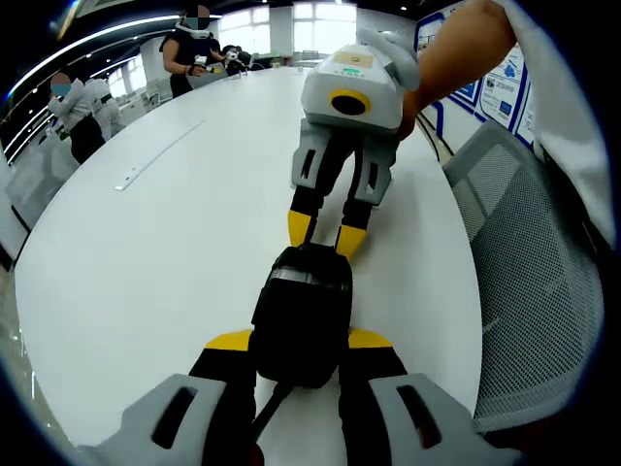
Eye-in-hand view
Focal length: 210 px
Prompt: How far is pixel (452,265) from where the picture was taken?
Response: About 19.5 cm.

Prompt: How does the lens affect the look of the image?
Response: Wide-angle distortion with dark, curved corners.

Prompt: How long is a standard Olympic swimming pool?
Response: 50 metres

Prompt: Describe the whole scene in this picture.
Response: A black object with a cable is held over a large white table between yellow-tipped gripper fingers, with a second grey and white gripper reaching in from the far side. A mesh-backed chair stands on the right, and people are standing in the bright room behind the table.

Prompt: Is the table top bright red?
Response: No, the table top is white.

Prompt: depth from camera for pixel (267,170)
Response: Its depth is about 28.8 cm.

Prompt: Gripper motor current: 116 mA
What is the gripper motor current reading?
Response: The gripper motor current is 116 mA.

